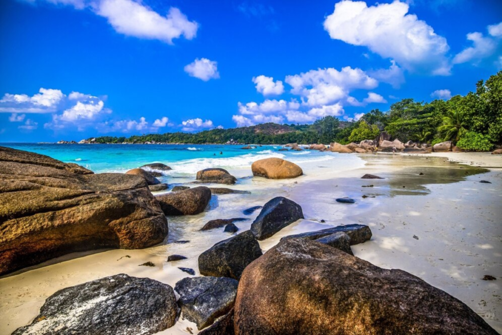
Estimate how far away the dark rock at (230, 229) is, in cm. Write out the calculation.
Opposite edges: (224, 229), (238, 229)
True span ≈ 33.1 cm
Span in the image = 238 - 224 = 14 px
Focal length ≈ 240 px
Distance from the camera = focal length * true span / span in the image = 240 * 33.1 / 14 = 567.4 cm
